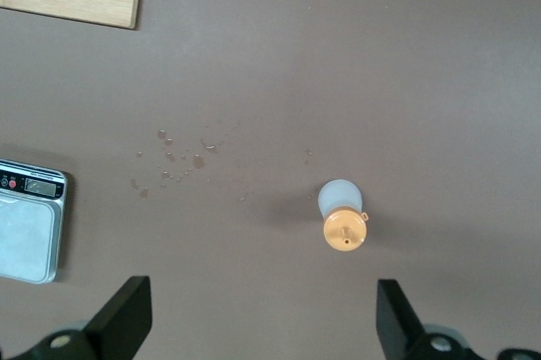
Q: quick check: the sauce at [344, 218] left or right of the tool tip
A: My answer: right.
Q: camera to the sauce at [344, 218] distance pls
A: Around 473 mm.
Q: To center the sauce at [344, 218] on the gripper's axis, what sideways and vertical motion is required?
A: Move the gripper 77 mm right and 63 mm down.
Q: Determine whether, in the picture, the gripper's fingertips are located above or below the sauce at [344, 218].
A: The gripper's fingertips appear below the sauce at [344, 218] in the picture.
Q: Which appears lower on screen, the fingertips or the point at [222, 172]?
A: The fingertips are lower in the picture.
